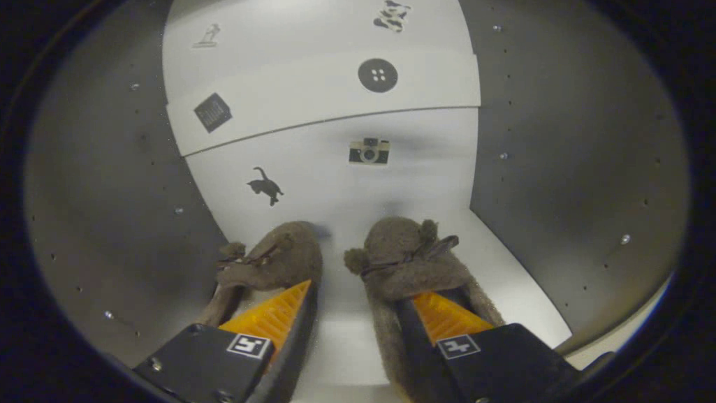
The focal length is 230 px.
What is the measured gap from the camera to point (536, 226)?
0.162 meters

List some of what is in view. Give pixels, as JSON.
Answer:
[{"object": "cabinet", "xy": [110, 221]}]

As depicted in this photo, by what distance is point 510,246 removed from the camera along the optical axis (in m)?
0.206

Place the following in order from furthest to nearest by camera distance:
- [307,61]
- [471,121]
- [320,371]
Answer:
[471,121], [307,61], [320,371]

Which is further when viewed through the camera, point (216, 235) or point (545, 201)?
point (216, 235)

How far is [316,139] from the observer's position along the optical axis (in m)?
0.210

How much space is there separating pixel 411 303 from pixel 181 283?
0.204 m

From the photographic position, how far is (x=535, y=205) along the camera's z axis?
161 mm

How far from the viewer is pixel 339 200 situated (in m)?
0.251

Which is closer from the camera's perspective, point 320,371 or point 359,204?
point 320,371

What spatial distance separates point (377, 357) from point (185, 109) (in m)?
0.317

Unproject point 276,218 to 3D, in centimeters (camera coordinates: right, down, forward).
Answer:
(-9.5, 2.3, 25.6)

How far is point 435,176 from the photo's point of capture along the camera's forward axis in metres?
0.252

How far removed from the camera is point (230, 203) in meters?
0.236

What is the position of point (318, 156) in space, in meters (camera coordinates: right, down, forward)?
(-0.039, -0.051, 0.220)

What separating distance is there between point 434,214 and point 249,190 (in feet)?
0.741

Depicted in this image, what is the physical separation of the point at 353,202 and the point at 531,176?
18.8 cm

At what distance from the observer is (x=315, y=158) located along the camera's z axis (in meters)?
0.221
